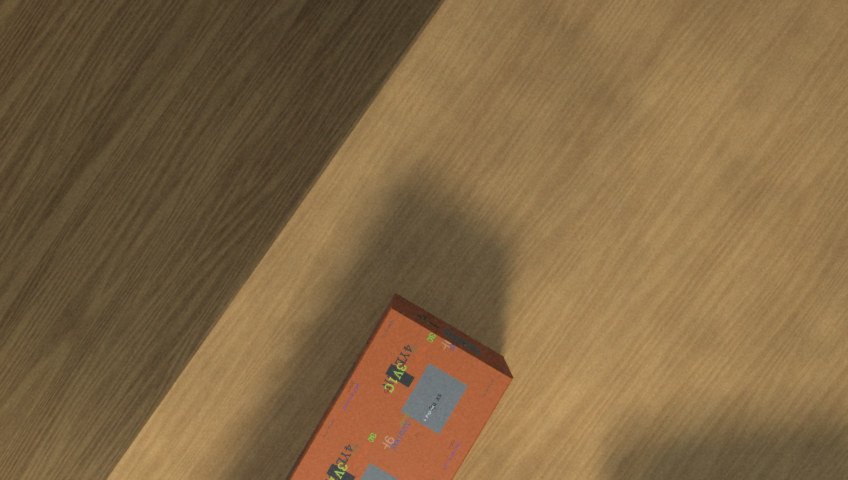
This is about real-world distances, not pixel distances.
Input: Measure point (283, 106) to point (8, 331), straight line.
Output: Around 0.49 metres.
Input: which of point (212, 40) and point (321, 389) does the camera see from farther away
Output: Point (212, 40).
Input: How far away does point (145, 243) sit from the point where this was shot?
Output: Around 1.42 metres.
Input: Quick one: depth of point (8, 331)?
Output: Around 1.42 metres.
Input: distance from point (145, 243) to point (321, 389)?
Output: Around 0.92 metres.
